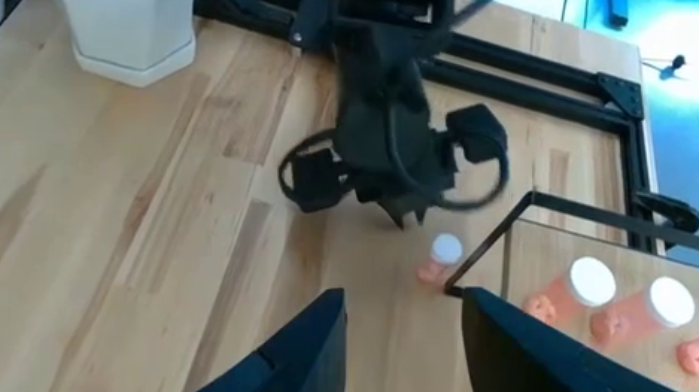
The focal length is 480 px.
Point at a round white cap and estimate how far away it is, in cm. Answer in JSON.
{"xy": [592, 285], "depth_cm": 26.1}
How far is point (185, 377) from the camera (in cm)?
39.3
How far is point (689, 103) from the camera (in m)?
2.04
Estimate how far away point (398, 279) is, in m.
0.47
